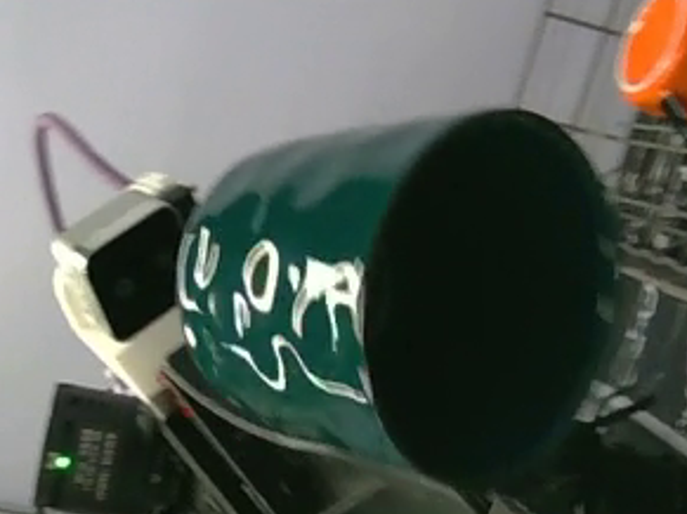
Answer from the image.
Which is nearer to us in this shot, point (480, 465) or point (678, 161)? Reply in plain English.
Point (480, 465) is closer.
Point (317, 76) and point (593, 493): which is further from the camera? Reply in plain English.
I think point (317, 76).
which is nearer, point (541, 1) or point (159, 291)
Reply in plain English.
point (159, 291)
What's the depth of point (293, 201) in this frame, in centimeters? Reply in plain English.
Around 22.4 centimeters.
